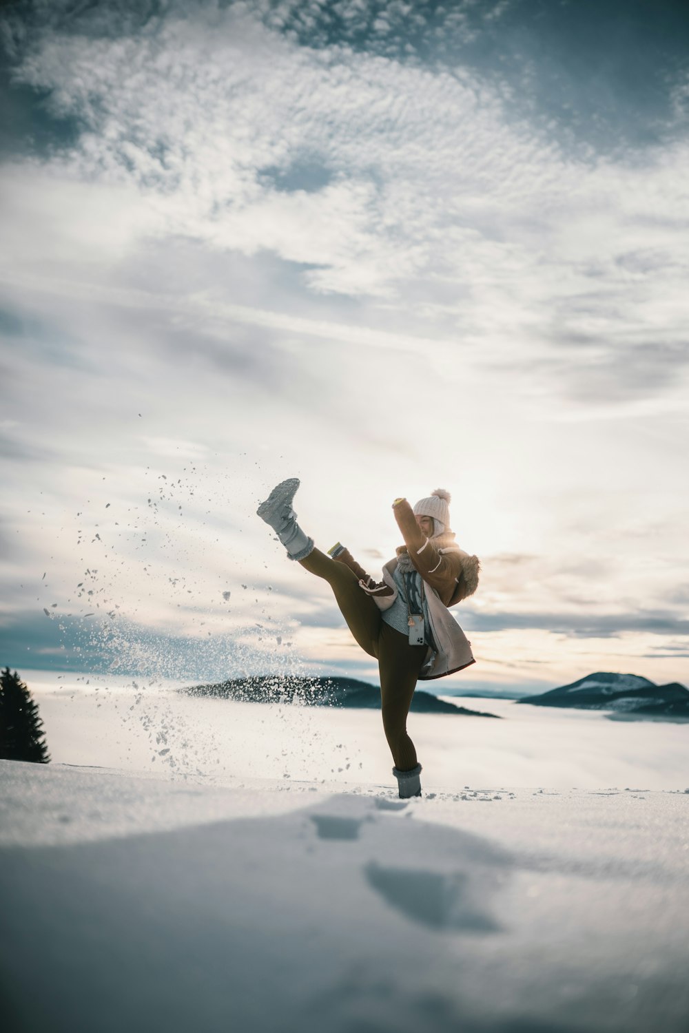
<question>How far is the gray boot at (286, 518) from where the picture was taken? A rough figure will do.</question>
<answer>3.8 m</answer>
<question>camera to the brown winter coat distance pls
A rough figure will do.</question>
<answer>3.9 m</answer>
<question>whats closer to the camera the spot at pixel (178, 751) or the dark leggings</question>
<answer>the dark leggings</answer>
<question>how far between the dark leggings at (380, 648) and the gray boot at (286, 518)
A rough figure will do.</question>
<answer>0.9 m</answer>
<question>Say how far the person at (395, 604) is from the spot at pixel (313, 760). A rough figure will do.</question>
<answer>1.6 m</answer>
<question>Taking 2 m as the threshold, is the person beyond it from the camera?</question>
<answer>yep</answer>
